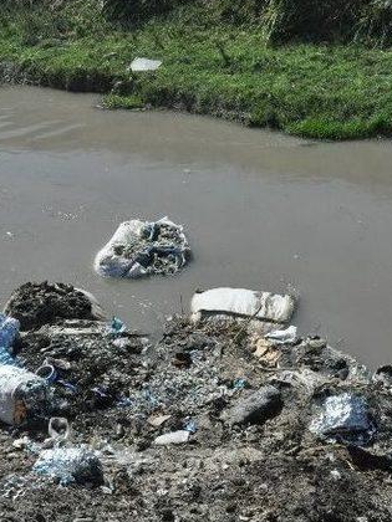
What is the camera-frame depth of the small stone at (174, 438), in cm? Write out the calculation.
Edges: (153, 441), (190, 436)
Actual span across the view ≈ 26.4 cm
Span in pixels = √((190 − 153)² + (441 − 436)²) = 37 px
Focal length ≈ 870 px
Distance from the camera = focal length × actual span ÷ span in pixels = 870 × 26.4 ÷ 37 = 620.8 cm
